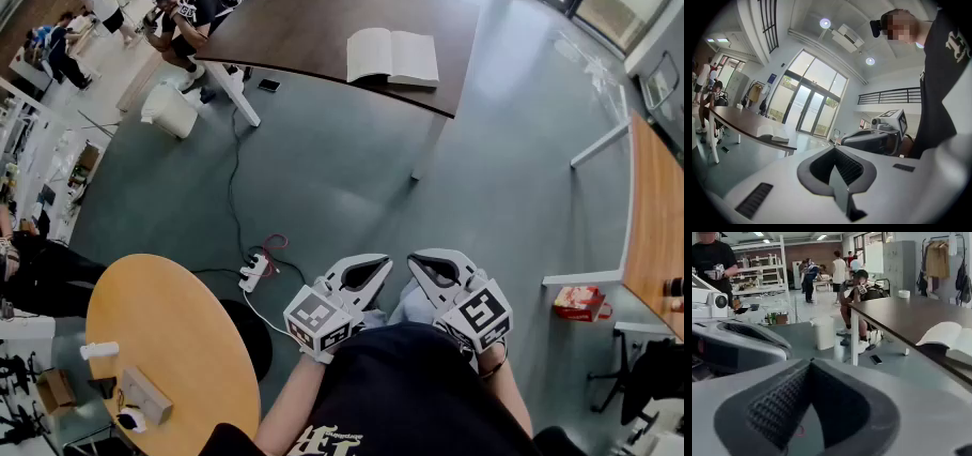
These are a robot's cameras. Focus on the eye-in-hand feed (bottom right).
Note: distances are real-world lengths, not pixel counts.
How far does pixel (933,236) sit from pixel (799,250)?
4.33 m.
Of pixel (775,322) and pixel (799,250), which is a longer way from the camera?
Pixel (799,250).
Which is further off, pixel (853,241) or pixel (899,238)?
Pixel (853,241).
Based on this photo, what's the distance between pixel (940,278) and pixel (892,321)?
2.80 m.
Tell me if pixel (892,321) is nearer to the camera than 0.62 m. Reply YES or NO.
NO.
